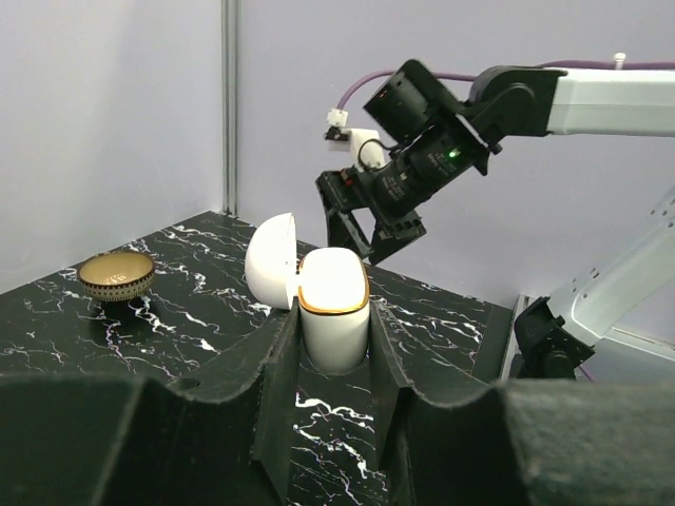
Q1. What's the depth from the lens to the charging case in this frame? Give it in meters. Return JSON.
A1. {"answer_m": 0.121}

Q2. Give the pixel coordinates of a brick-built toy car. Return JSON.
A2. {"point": null}

